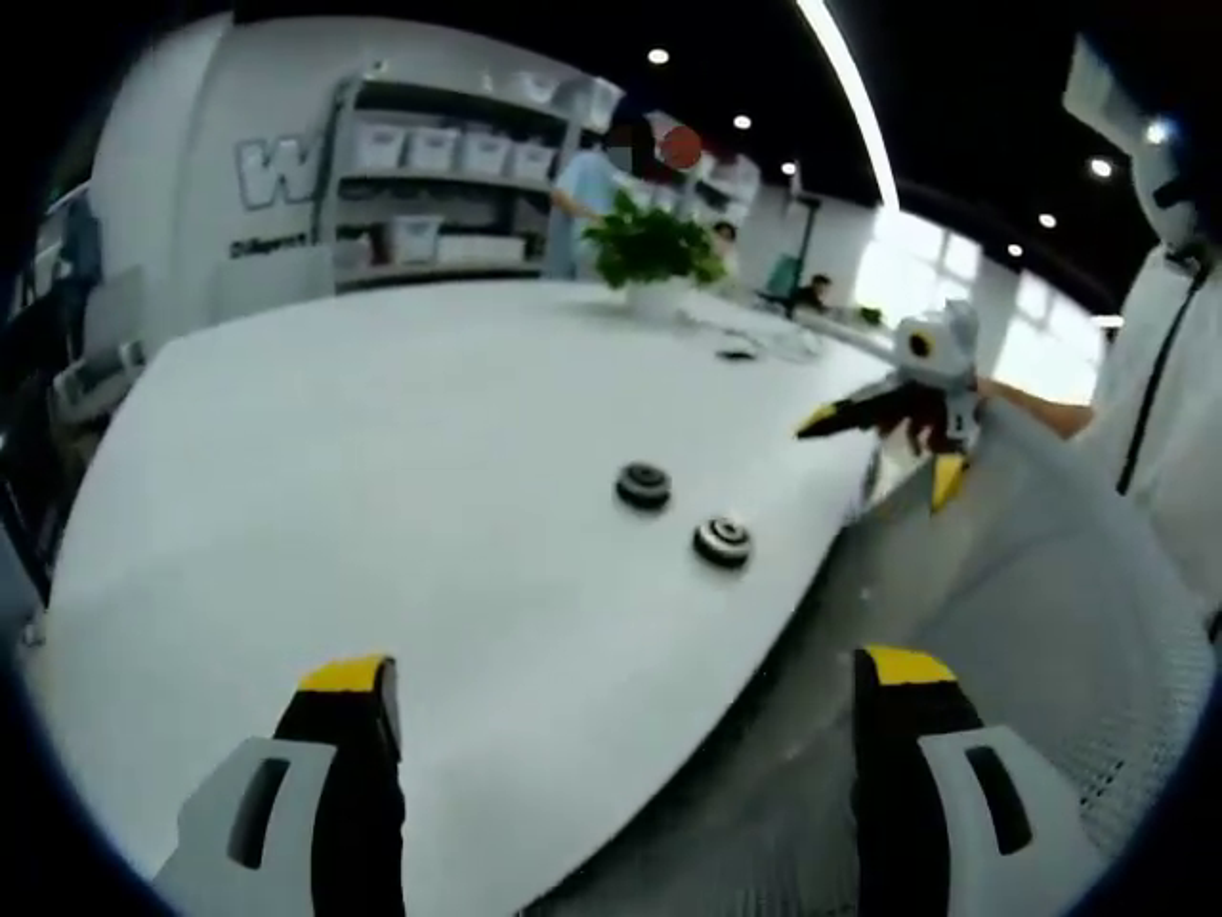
Prompt: How wide does the hand have to open to take the small metal wheel at (722, 543) in millimeters? Reply in plain English.
Response: Probably around 38 mm.

Prompt: the depth at the green plant at (646, 247) in millimeters? Reply in plain English.
Response: 826 mm, roughly.

